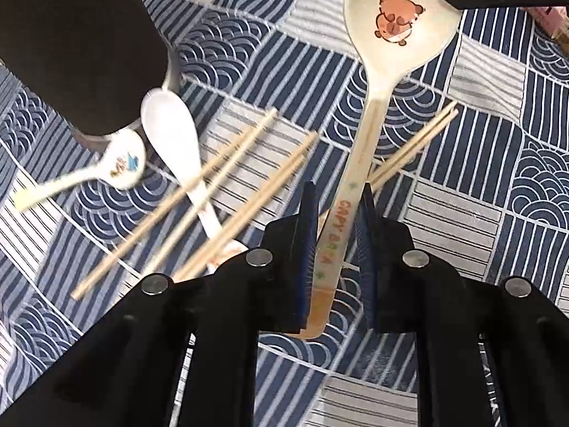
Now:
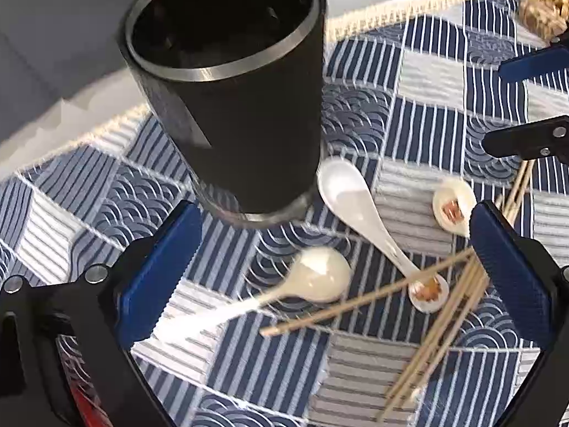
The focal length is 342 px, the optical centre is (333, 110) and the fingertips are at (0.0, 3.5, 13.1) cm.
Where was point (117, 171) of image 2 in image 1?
[21, 84]
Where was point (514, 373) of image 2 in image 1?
[315, 394]
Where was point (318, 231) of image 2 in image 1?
[143, 163]
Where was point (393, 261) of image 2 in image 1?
[199, 214]
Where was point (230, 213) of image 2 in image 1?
[78, 131]
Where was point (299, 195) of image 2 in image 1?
[131, 122]
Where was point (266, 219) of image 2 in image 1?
[102, 141]
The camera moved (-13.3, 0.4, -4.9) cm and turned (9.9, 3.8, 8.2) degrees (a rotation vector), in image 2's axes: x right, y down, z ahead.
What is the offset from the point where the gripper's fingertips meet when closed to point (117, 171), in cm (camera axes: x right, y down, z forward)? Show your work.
In image 1: (21, 84)
Lens distortion: too large to triangulate
Estimated depth ≈ 26.1 cm
Right of the camera ≈ -19.5 cm
Down from the camera ≈ 5.6 cm
Offset = (right, down, depth) - fingertips = (-19.5, 5.6, 26.1) - (0.0, 3.5, 13.1) = (-19.5, 2.1, 13.0) cm
Between the fingers? no
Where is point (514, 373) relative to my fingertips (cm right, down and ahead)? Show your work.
In image 1: (315, 394)
Lens distortion: too large to triangulate
Estimated depth ≈ 17.5 cm
Right of the camera ≈ 14.0 cm
Down from the camera ≈ 20.4 cm
Offset = (right, down, depth) - fingertips = (14.0, 20.4, 17.5) - (0.0, 3.5, 13.1) = (14.0, 16.9, 4.4) cm
Between the fingers? no
